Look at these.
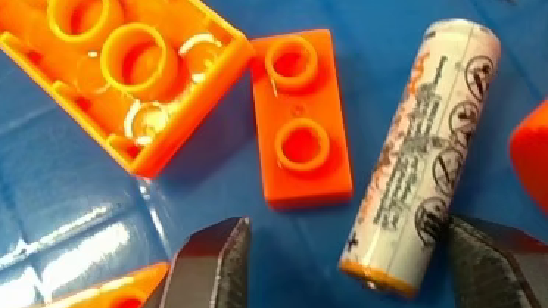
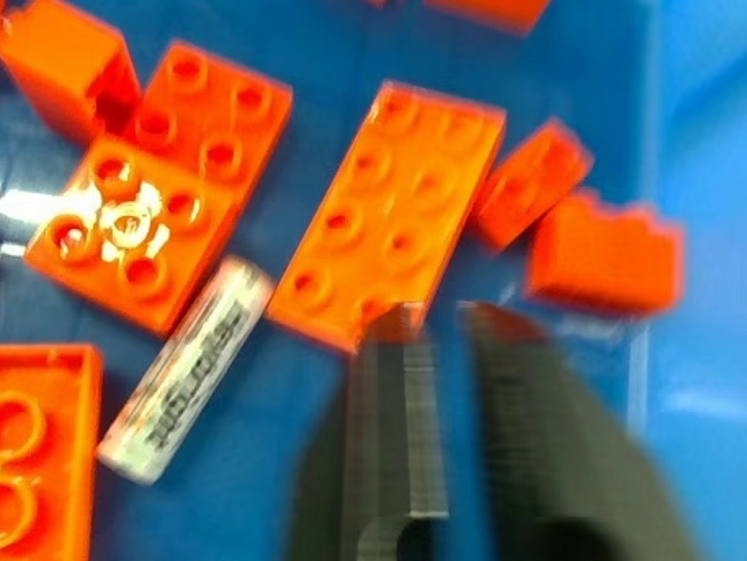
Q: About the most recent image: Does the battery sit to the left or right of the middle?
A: left
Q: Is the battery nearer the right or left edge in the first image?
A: right
